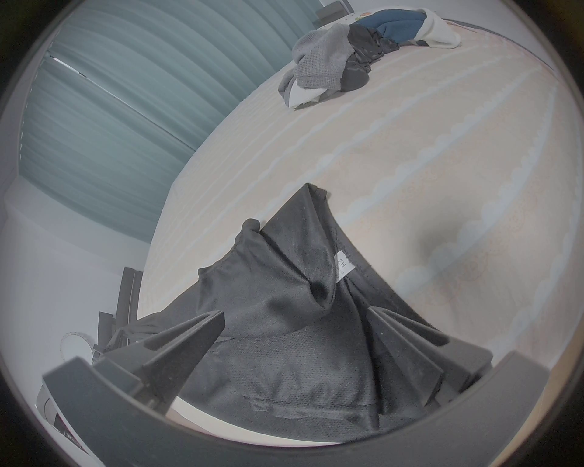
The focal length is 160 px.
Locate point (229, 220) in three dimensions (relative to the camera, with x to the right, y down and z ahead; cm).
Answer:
(-10.6, -2.1, 25.5)

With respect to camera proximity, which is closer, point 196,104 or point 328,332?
point 328,332

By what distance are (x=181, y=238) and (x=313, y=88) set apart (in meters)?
0.480

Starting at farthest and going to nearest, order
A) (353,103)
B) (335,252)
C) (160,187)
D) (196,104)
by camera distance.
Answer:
1. (160,187)
2. (196,104)
3. (353,103)
4. (335,252)

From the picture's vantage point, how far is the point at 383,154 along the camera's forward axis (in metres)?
0.138

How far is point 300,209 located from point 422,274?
121 mm

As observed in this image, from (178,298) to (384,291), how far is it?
36.1cm

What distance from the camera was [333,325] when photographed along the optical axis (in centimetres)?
9.8

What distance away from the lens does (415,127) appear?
0.124 m

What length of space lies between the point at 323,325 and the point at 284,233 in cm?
9.4

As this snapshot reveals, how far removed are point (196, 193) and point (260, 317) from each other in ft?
1.533

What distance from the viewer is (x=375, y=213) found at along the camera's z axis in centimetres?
12.5

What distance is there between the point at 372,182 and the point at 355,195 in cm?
2.0

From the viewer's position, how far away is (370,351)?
82 millimetres

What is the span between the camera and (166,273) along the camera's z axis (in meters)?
0.385

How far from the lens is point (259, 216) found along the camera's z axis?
21.1cm

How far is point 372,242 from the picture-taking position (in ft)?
0.390

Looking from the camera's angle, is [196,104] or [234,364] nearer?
[234,364]

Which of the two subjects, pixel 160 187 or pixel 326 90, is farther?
pixel 160 187

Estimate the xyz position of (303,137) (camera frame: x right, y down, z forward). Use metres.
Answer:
(0.018, -0.152, 0.226)

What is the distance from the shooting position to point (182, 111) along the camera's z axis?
2.996 feet

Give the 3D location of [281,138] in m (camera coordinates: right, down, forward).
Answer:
(-0.019, -0.174, 0.263)

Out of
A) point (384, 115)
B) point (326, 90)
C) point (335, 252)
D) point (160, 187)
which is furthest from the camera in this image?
point (160, 187)
